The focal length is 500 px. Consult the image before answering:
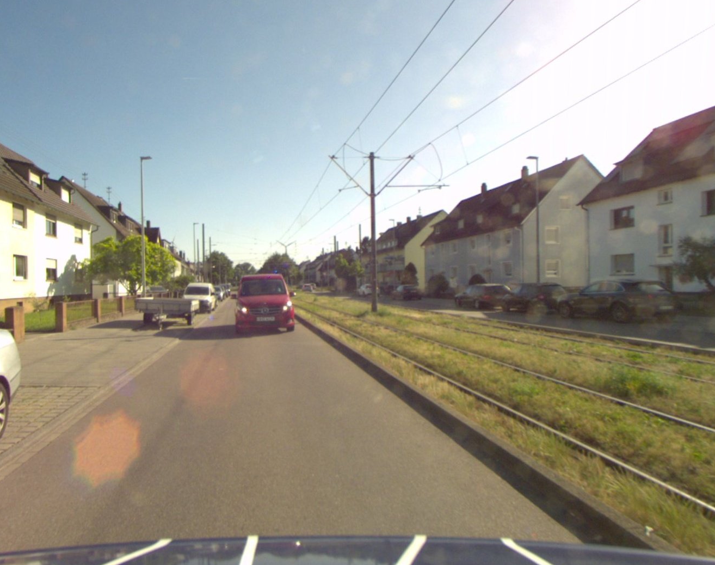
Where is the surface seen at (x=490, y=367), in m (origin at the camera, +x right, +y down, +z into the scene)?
(2.12, 1.47, 9.18)

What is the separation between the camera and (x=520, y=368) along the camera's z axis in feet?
30.9

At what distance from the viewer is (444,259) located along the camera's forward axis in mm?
61610

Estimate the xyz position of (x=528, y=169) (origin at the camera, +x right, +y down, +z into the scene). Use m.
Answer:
(15.52, -10.89, 52.88)

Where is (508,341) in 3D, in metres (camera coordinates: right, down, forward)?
(3.63, 1.52, 13.89)

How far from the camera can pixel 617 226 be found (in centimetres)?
3545

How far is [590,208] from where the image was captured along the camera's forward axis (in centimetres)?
3714

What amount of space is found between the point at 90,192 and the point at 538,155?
39445mm

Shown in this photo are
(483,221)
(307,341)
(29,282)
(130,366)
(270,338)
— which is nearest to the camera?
(130,366)

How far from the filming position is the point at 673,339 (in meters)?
15.0

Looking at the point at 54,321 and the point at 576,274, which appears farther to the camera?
the point at 576,274

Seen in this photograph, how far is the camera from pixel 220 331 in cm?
1745

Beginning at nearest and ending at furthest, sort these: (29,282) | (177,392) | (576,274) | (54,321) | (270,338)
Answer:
1. (177,392)
2. (270,338)
3. (54,321)
4. (29,282)
5. (576,274)

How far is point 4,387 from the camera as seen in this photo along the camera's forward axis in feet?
15.0

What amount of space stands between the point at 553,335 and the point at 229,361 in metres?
9.42

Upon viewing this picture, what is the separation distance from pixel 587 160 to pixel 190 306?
39095 millimetres

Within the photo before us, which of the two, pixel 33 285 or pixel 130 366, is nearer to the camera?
pixel 130 366

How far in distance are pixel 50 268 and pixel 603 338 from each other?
27.7 metres

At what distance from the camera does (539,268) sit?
1778 inches

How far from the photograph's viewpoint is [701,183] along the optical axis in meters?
29.4

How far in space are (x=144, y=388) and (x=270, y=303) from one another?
858cm

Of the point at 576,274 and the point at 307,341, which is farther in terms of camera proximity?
the point at 576,274

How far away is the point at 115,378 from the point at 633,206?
110 feet
